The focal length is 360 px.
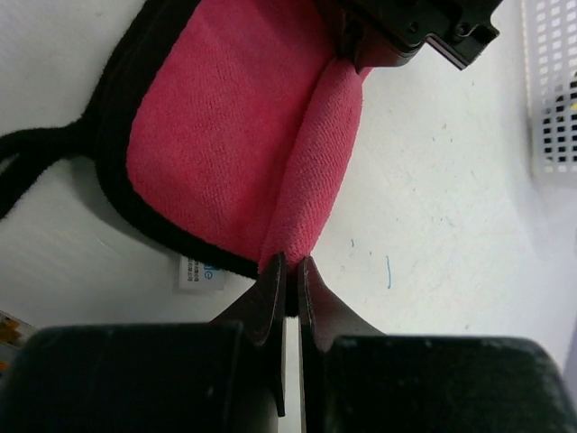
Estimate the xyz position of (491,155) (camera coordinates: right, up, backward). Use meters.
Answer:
(0.195, 0.066, -0.349)

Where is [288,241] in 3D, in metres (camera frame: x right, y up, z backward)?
(-0.003, -0.008, -0.141)

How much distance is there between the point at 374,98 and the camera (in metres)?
0.240

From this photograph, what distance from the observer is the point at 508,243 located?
38.0cm

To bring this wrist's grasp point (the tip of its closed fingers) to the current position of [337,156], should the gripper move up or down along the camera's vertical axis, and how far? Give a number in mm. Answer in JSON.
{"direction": "up", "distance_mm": 48}

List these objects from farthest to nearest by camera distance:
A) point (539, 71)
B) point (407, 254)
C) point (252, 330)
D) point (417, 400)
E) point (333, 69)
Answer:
point (539, 71) > point (407, 254) > point (333, 69) > point (252, 330) > point (417, 400)

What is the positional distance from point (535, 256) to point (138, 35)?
47.4 cm

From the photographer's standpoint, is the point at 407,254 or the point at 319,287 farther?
the point at 407,254

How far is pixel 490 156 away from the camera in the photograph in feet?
1.141

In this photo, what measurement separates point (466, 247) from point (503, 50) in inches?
8.13

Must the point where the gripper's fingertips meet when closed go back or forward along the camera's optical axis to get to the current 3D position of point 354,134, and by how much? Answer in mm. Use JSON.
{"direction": "forward", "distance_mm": 32}

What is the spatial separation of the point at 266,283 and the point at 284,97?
105 millimetres

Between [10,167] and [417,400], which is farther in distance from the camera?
[10,167]

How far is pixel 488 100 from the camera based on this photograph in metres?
0.339

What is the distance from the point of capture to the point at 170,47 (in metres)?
0.146

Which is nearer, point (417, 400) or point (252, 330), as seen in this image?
point (417, 400)

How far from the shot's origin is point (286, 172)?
160 millimetres

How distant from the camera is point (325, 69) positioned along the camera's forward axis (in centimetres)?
18.4

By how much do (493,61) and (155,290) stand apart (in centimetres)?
36.8

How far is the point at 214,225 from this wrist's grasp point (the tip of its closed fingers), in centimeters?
3.9

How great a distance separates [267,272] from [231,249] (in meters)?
0.044

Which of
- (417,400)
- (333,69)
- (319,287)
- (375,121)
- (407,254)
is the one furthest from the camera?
(407,254)

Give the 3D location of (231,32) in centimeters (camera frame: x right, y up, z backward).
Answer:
(-2.9, 8.5, -15.9)

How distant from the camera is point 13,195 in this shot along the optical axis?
12.4 cm

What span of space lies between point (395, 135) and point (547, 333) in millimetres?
403

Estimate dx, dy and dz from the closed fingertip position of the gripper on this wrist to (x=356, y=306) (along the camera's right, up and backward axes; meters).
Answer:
(0.042, -0.038, -0.087)

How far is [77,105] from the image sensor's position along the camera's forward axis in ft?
0.442
